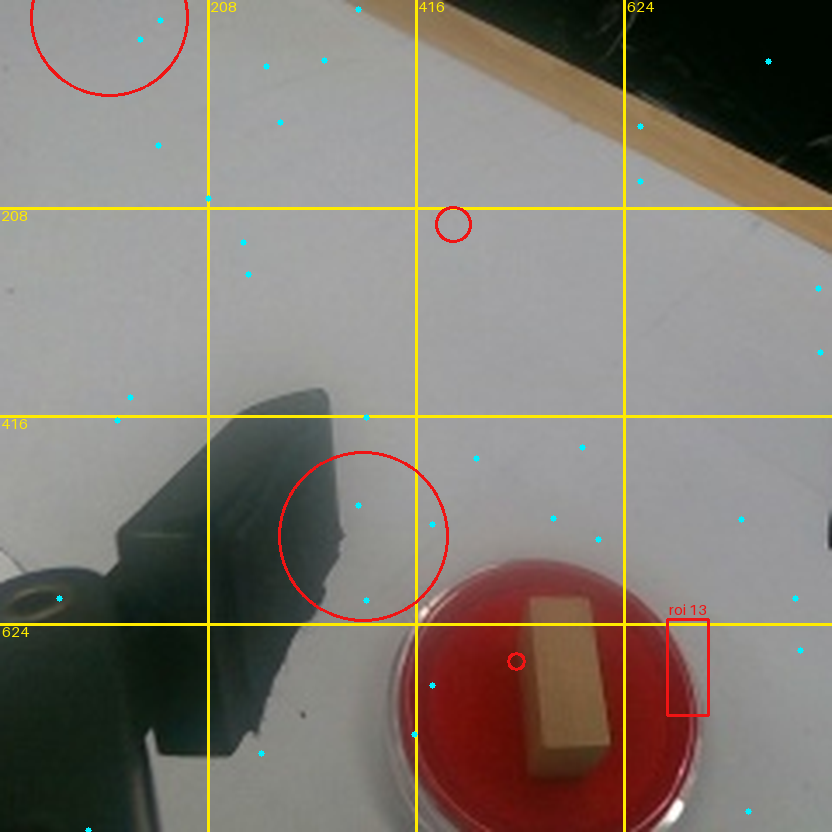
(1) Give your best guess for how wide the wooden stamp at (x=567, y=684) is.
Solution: 0.7 inches
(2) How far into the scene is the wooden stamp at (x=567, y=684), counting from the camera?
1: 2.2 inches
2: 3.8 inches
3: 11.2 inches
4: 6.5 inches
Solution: 4
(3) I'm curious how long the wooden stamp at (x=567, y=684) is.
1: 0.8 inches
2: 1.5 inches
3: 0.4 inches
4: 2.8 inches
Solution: 2
